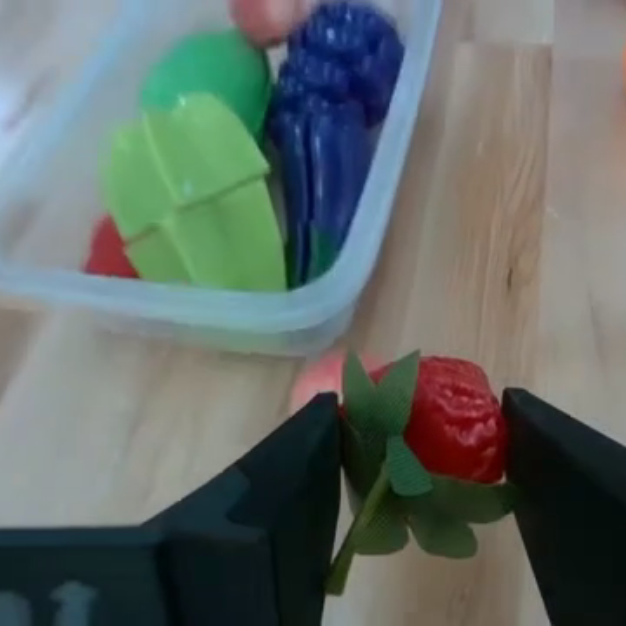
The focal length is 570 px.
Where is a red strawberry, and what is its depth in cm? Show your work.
Position in the image: (456, 435)
Opposite edges: (410, 409), (505, 428)
Size in pixels = sqrt((505 - 410)^2 + (428 - 409)^2) = 97 px
Actual size ≈ 1.6 cm
Distance from the camera = focal length * actual size / size in pixels = 570 * 1.6 / 97 = 9.4 cm
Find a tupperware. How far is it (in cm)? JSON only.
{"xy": [32, 223], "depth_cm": 17.1}
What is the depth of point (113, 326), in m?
0.200
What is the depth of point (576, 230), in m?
0.204
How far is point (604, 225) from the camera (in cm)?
20.4
